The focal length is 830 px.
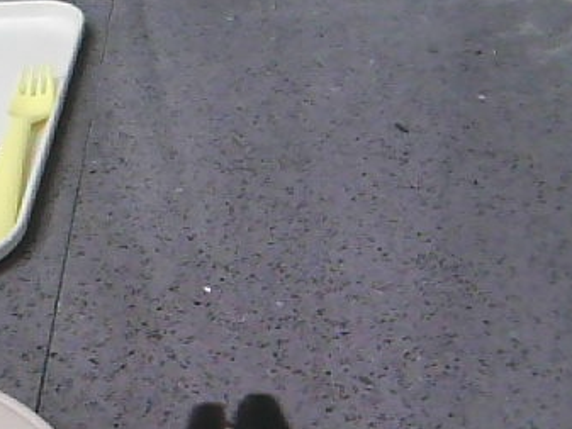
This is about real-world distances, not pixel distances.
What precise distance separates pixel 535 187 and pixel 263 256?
5.40 inches

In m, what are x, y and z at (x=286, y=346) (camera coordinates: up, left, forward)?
(-0.052, 0.000, 0.329)

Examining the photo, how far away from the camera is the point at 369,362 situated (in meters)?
0.322

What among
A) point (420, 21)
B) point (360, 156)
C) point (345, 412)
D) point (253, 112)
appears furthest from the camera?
point (420, 21)

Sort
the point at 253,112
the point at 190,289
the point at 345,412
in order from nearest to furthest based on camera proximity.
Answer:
the point at 345,412 < the point at 190,289 < the point at 253,112

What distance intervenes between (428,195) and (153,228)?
132mm

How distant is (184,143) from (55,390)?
17.1 centimetres

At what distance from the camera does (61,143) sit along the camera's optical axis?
444mm

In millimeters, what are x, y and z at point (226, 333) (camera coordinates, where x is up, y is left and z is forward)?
(-48, 24, 335)

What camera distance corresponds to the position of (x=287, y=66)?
0.506 metres

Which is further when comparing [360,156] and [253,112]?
[253,112]

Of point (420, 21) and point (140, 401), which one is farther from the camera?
point (420, 21)

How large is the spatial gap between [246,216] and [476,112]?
149 millimetres

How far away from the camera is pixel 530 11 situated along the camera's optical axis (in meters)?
0.556

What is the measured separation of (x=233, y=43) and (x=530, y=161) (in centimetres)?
20.4

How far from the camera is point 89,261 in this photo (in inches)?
14.49

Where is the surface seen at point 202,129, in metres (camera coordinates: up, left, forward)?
(0.046, 0.045, 0.453)

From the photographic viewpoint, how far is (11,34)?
1.754 feet

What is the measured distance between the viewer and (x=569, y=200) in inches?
15.75

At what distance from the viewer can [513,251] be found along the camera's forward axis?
14.66 inches

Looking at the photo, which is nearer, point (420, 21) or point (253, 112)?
point (253, 112)

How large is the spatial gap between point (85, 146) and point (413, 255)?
0.185 metres

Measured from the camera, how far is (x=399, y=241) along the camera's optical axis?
0.378 metres
